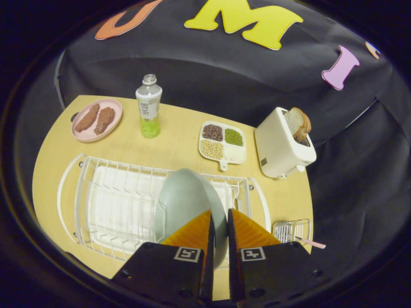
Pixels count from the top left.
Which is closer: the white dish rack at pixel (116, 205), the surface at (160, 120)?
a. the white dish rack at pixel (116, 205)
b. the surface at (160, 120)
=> a. the white dish rack at pixel (116, 205)
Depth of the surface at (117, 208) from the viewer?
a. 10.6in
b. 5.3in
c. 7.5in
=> a. 10.6in
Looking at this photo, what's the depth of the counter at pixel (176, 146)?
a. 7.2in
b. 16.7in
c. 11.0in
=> b. 16.7in
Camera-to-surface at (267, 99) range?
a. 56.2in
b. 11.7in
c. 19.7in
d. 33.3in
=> c. 19.7in
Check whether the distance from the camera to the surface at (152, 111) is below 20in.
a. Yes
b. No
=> a. Yes
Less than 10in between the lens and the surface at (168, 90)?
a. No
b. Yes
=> a. No
